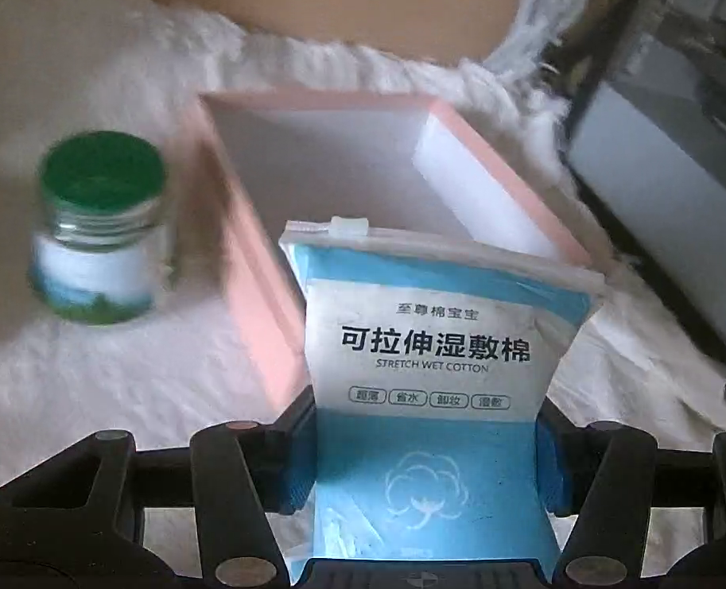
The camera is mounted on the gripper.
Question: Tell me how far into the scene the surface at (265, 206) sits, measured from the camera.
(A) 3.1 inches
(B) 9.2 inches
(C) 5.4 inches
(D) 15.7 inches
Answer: (D) 15.7 inches

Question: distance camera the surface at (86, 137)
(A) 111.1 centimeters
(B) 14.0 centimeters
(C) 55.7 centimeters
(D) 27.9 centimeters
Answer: (D) 27.9 centimeters

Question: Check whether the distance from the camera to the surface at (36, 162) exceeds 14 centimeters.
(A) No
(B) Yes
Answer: (B) Yes

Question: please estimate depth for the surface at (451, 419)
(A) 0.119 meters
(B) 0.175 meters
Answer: (A) 0.119 meters

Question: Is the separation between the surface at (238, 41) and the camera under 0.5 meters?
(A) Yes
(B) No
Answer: (A) Yes

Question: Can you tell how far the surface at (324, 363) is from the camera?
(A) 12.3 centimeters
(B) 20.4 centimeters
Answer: (A) 12.3 centimeters

